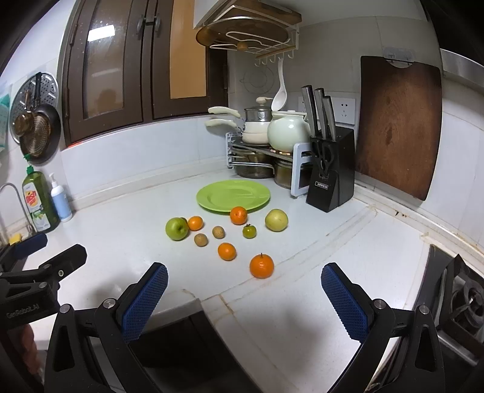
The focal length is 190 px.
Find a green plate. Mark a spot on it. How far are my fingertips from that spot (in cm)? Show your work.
Where the fingertips would meet: at (246, 259), depth ≈ 12.9 cm
Green plate: at (224, 195), depth ≈ 58.3 cm
Forward = object depth - fingertip depth = 58.3 - 12.9 = 45.4 cm
Right of the fingertips ≈ -6.6 cm
Down from the fingertips ≈ -7.5 cm
Straight-line distance = √(forward² + right² + down²) = √(45.4² + (-6.6)² + (-7.5)²) = 46.5 cm
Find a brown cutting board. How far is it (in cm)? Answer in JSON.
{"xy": [384, 147], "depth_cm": 41.0}
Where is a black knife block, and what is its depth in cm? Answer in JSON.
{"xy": [331, 189], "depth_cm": 45.8}
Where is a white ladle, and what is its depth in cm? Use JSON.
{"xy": [279, 100], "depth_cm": 59.5}
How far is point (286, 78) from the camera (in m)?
0.64
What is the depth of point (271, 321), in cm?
22.7
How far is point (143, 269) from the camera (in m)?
0.31
